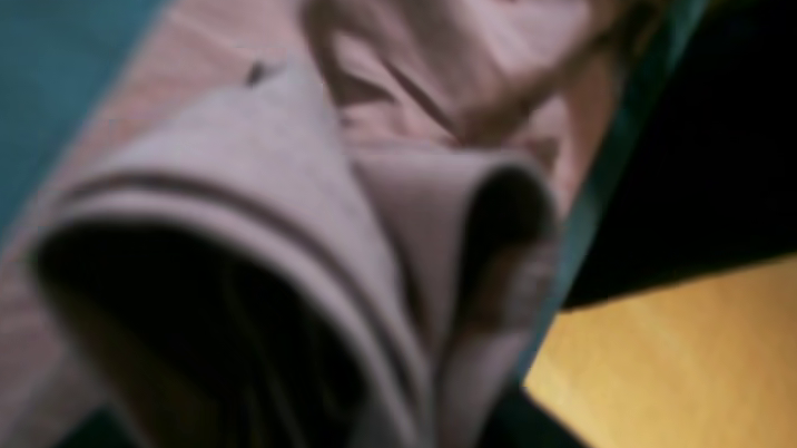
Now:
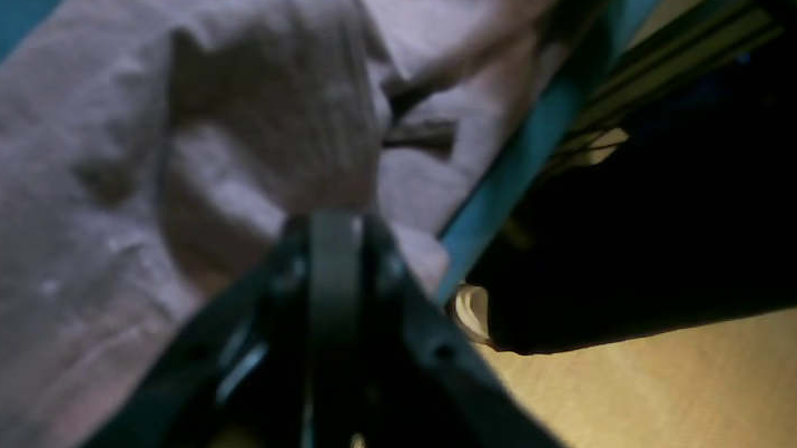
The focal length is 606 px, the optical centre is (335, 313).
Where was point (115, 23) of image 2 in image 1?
[196, 78]
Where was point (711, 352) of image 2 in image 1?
[730, 289]
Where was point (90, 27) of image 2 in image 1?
[170, 86]
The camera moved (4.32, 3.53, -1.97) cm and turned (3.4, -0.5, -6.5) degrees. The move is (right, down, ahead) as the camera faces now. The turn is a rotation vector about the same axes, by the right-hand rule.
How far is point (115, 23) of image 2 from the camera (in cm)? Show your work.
In image 1: (196, 78)
Lens distortion: small
With the camera's turn undone = (196, 78) rotated by (-3.4, 0.5, 6.5) degrees = (229, 105)
Disparity in x = 229 - 115 = 114 px
Pixels from centre = 229 - 335 = -106 px
Depth = (focal length * move right - pixels from centre * move ahead) / disparity = (606 * 4.32 - (-106) * (-1.97)) / 114 = (2617.92 - 208.82) / 114 = 2409.1 / 114 = 21.1 cm
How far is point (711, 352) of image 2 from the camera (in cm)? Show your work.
In image 1: (730, 289)
Lens distortion: small
With the camera's turn undone = (730, 289) rotated by (-3.4, 0.5, 6.5) degrees = (736, 370)
Disparity in x = 736 - 711 = 25 px
Pixels from centre = 736 - 335 = 401 px
Depth = (focal length * move right - pixels from centre * move ahead) / disparity = (606 * 4.32 - 401 * (-1.97)) / 25 = (2617.92 - (-789.97)) / 25 = 3407.89 / 25 = 136.3 cm
